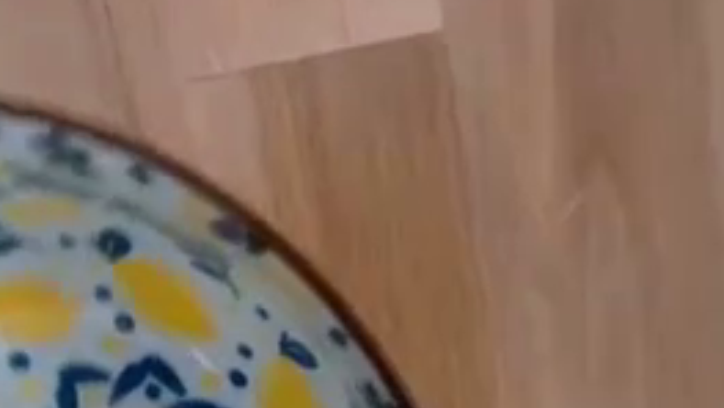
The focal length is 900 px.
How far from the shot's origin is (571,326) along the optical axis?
14.0 centimetres

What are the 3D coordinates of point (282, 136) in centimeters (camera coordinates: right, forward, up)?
(-1.3, 14.5, 1.0)

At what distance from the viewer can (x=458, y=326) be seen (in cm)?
14.3

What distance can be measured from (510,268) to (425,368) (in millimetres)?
21

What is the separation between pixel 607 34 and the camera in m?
0.14

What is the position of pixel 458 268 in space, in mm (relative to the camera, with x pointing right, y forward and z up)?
(15, 142, -11)

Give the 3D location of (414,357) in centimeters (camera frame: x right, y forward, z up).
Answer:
(0.9, 14.5, -2.5)

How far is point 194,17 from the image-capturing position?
0.15m

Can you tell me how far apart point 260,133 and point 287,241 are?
0.70 inches

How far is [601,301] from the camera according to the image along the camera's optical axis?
13.9 centimetres

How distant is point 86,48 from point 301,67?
3.6 cm

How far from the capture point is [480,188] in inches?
5.53

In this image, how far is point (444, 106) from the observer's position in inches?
5.52

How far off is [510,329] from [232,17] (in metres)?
0.07

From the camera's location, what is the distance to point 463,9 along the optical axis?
13.9 cm

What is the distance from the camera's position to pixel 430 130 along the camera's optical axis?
5.55 inches

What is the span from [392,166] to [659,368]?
0.05m
